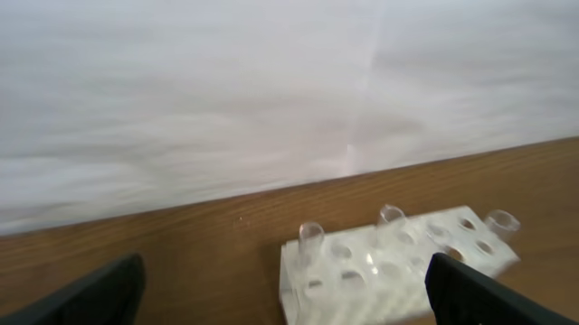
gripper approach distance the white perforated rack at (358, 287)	3 in
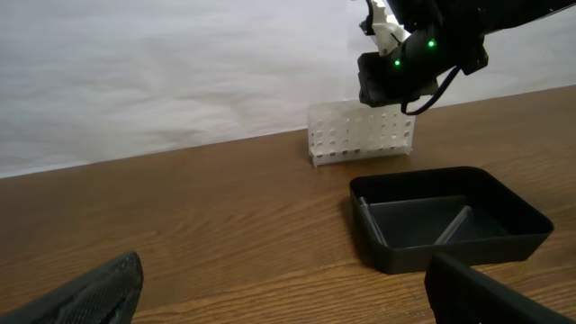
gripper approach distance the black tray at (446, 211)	10 in
